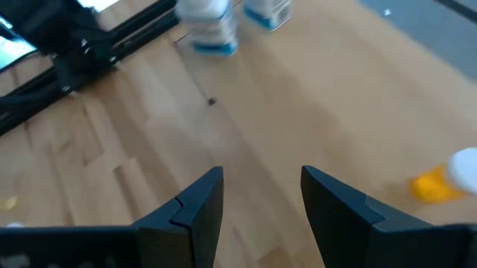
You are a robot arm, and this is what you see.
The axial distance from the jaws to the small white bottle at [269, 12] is 18.7 cm.
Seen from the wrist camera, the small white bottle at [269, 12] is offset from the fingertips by 1.7 cm to the right.
